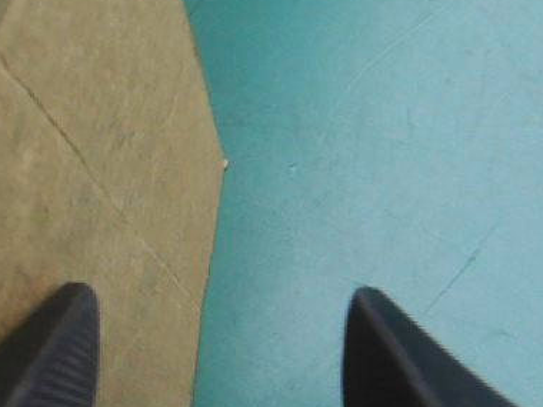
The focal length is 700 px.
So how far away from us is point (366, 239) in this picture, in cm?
Point (366, 239) has a depth from the camera of 24.7 cm.
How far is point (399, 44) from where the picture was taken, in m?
The estimated depth of point (399, 44) from the camera is 0.269 m.
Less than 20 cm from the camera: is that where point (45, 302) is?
Yes
